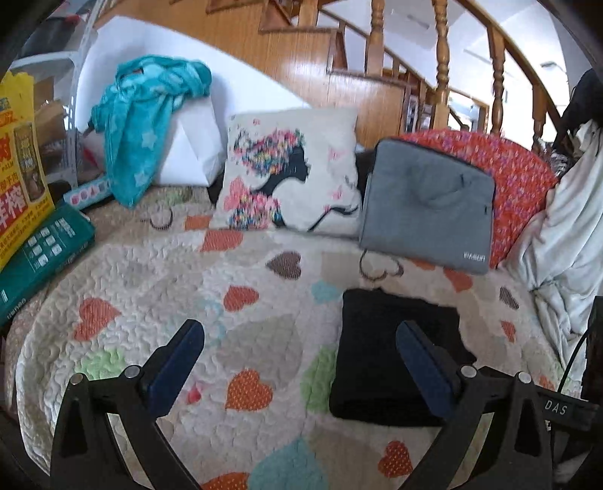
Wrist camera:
Question: How far does the surface at x=496, y=204 lie from the point of view of this shot?
Answer: Looks like 487 mm.

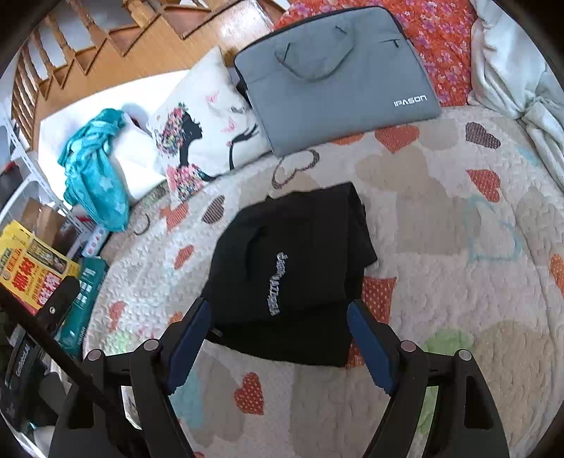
Question: How far does the surface at x=196, y=392 lie from the point of view of this shot?
Answer: Looks like 210 mm.

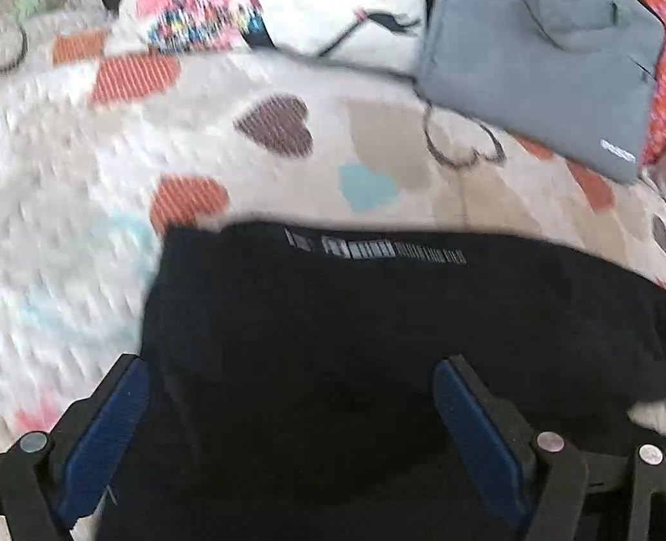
Question: How far does the surface at x=252, y=177 lie from the point of view of this shot?
Answer: Looks like 301 mm.

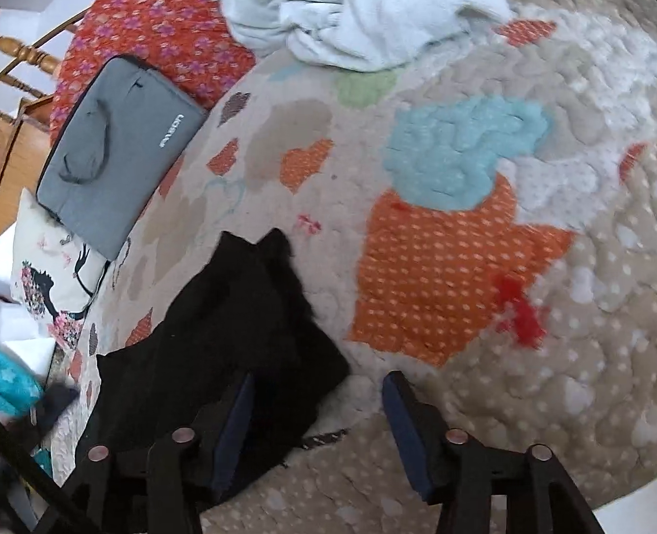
Question: How far does the surface at x=481, y=450 lie from the point of view of this shot?
Answer: Looks like 63 mm.

